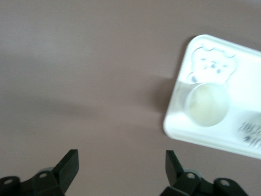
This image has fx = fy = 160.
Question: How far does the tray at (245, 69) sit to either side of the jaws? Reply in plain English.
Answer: The side offset from the fingertips to the tray at (245, 69) works out to 251 mm to the right.

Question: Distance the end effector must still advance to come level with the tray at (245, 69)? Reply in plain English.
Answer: Counting only the direction the gripper points, the tray at (245, 69) is ahead of the jaw tips by 180 mm.

